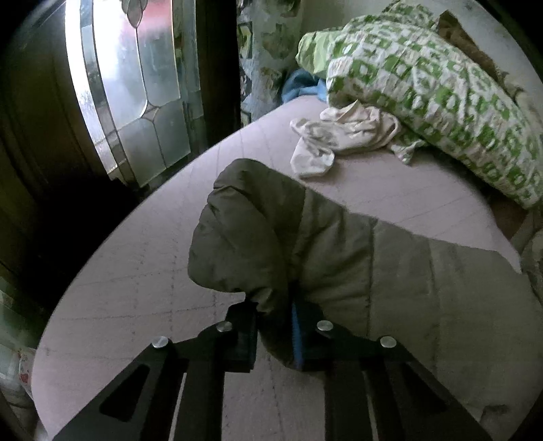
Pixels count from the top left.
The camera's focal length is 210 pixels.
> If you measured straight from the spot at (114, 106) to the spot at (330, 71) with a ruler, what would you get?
It comes to 47.8 centimeters.
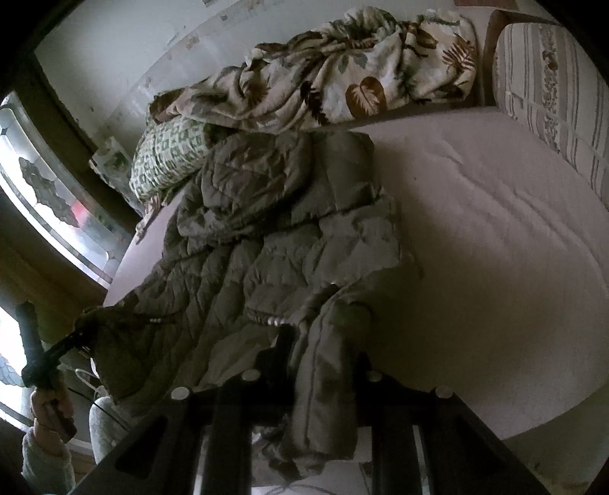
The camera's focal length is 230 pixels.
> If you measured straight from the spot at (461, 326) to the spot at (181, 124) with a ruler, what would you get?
It comes to 85.1 centimeters.
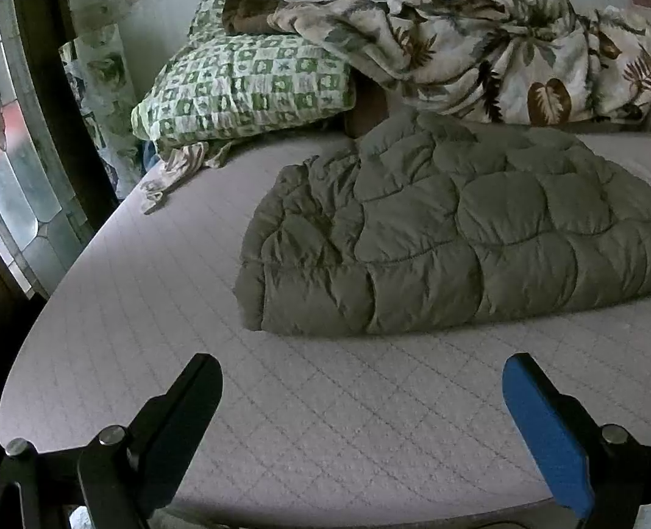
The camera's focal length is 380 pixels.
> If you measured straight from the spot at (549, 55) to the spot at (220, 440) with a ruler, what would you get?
It comes to 96.2 centimeters.
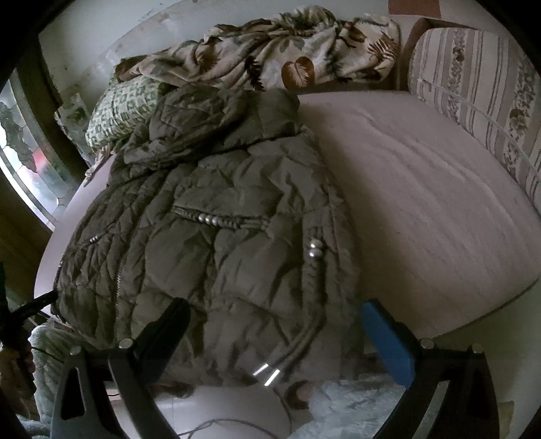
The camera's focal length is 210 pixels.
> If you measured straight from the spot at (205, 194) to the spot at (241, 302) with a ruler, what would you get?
It comes to 15.2 centimeters.
